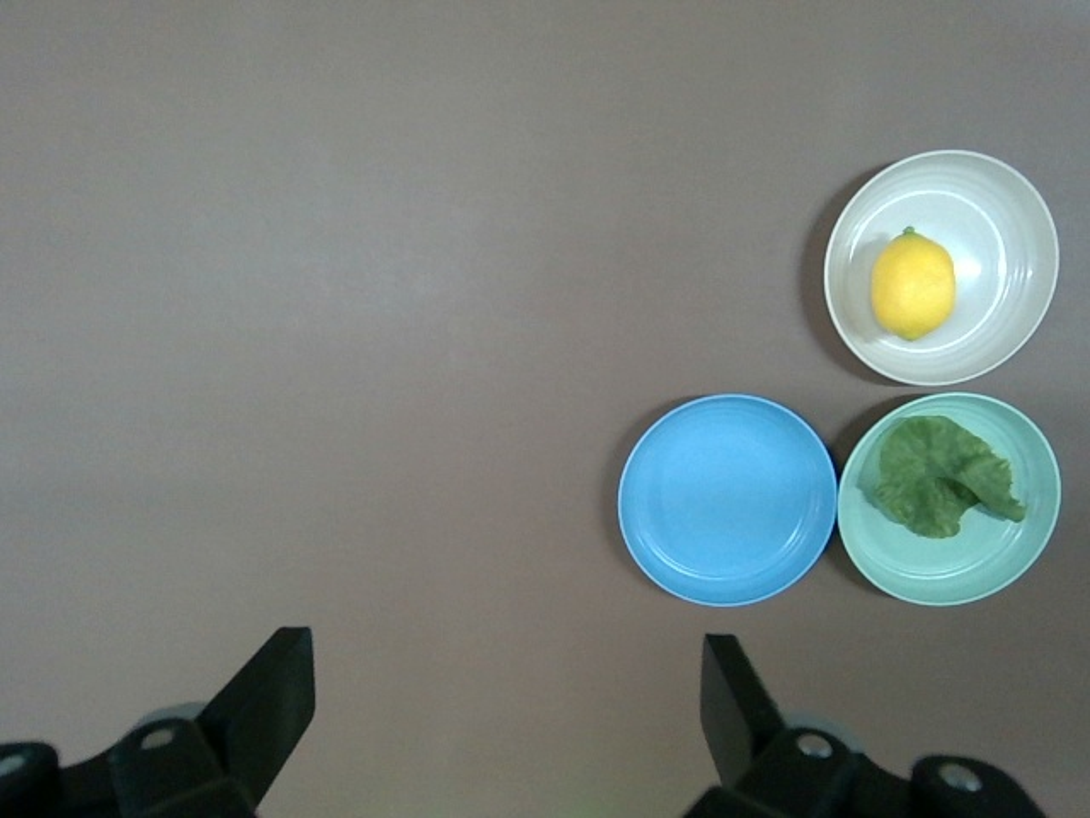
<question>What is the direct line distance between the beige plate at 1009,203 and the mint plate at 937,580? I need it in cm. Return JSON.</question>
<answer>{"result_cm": 33.9}</answer>
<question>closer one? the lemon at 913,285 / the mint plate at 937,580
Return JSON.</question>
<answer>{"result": "lemon"}</answer>
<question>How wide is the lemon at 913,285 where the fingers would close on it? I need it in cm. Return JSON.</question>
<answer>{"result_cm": 6.9}</answer>
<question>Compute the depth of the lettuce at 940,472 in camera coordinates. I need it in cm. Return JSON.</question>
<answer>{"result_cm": 59.9}</answer>
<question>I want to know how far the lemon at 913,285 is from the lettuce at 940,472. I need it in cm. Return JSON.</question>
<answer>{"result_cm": 18.5}</answer>
